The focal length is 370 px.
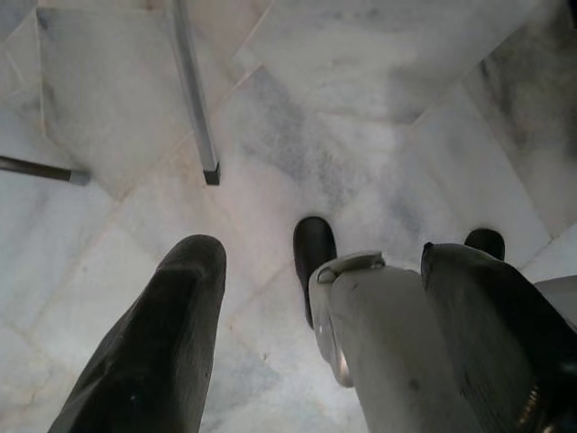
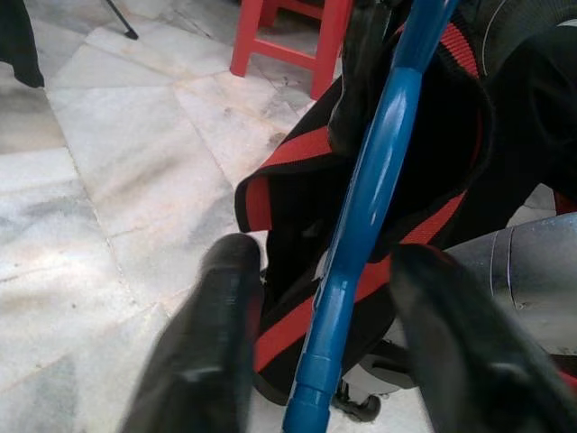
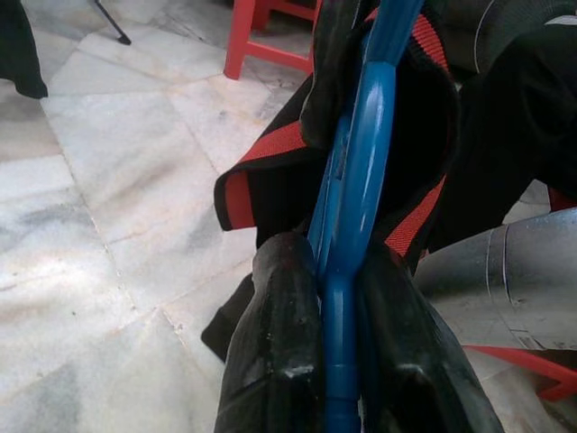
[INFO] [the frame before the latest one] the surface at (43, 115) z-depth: 96.9 cm.
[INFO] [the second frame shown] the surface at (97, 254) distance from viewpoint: 79.3 cm.
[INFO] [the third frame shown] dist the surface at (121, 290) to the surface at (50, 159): 41.5 cm.
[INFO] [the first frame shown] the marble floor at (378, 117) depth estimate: 61.7 cm.
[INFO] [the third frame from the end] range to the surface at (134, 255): 63.4 cm.
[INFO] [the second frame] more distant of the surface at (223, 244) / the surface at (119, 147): The surface at (119, 147).
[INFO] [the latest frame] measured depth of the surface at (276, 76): 123.5 cm.
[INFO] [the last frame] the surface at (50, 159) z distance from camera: 91.0 cm.
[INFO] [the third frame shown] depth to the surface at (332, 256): 7.2 cm.
